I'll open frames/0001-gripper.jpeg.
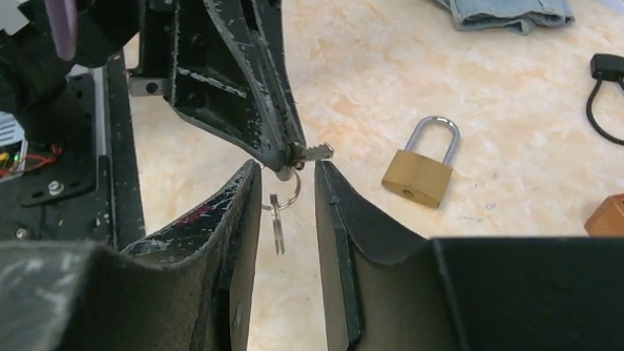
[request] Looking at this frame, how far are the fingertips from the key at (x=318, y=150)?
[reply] 0.6 in.
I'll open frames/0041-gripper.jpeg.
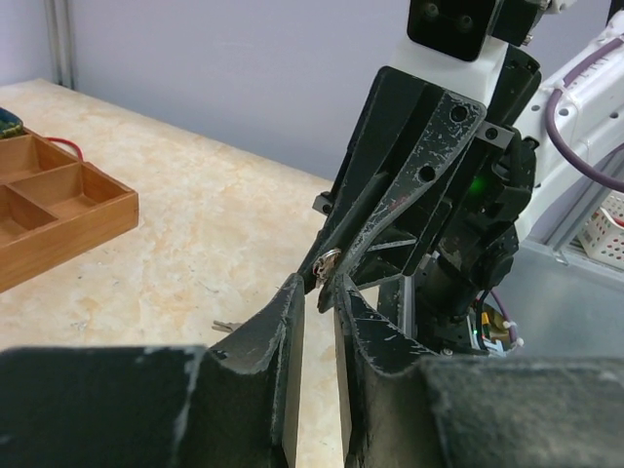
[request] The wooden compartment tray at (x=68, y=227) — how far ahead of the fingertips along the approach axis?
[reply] 6.2 in.
